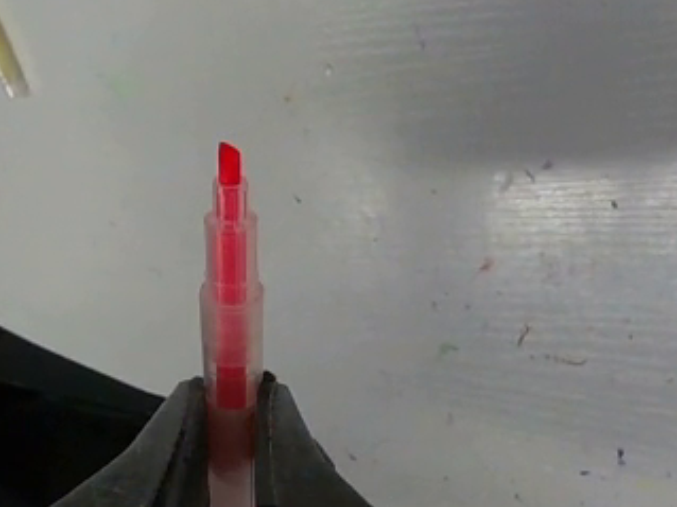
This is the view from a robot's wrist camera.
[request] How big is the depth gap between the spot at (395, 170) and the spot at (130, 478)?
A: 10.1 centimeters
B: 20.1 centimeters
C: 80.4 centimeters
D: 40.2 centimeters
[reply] B
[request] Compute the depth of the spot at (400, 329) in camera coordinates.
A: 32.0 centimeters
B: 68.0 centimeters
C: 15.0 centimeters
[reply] A
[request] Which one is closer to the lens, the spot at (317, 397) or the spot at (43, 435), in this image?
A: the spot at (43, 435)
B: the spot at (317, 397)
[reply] A
